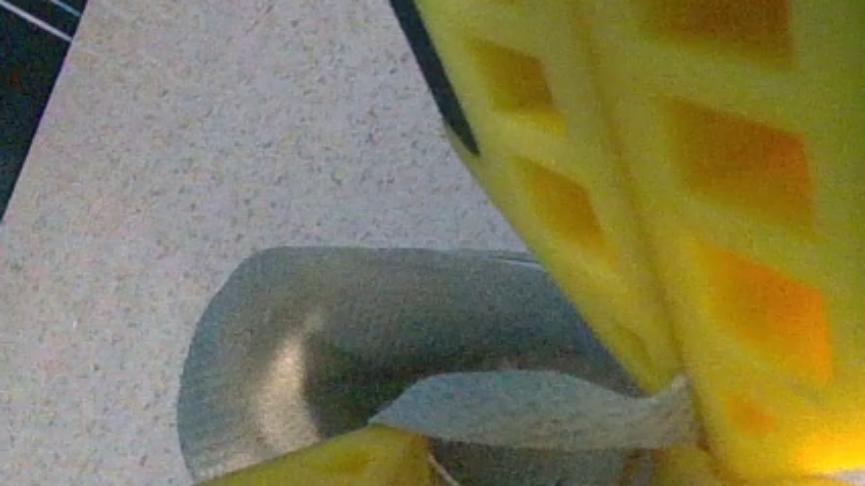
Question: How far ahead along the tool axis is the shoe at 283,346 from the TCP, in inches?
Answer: 1.8 inches.

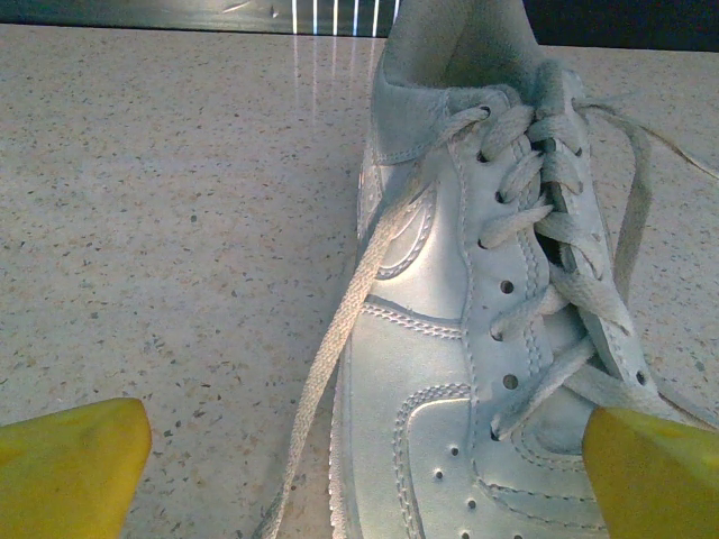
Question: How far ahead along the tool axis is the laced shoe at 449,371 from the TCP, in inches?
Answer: 1.1 inches.

